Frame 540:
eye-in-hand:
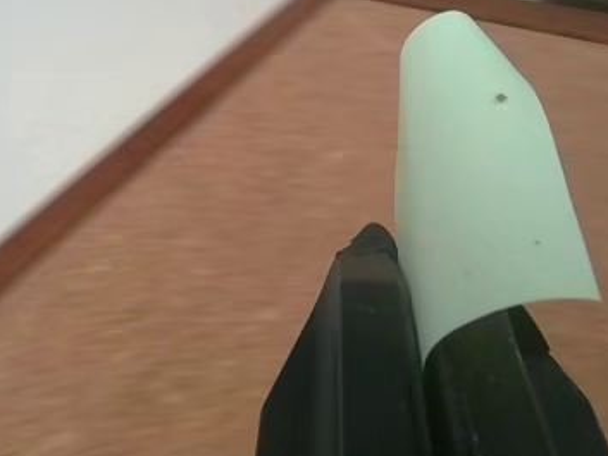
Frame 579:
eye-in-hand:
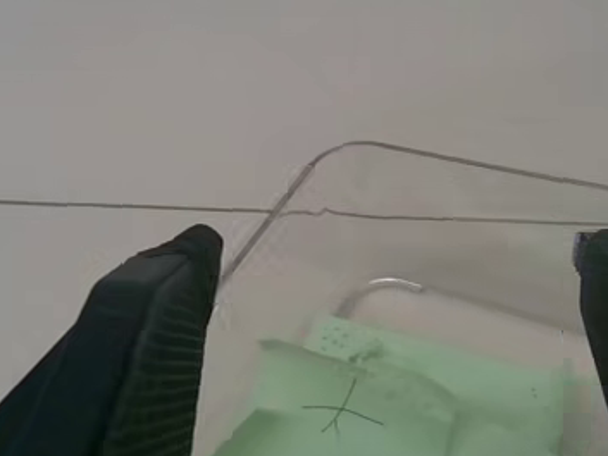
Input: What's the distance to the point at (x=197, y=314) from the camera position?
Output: 88 millimetres
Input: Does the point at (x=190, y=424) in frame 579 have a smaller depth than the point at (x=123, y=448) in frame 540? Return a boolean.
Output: true
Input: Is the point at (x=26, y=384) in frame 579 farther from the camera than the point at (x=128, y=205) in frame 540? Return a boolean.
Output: false
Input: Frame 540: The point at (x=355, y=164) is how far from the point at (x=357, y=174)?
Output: 5 millimetres
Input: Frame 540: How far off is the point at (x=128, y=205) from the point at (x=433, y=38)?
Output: 147 millimetres
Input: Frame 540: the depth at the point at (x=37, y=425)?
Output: 177 millimetres
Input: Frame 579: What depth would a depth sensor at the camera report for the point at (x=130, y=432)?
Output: 65 millimetres
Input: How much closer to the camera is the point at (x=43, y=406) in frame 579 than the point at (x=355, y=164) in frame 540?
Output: 162 millimetres
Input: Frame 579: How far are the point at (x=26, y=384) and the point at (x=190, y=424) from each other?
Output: 23 millimetres
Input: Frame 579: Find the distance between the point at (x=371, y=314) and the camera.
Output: 240 millimetres
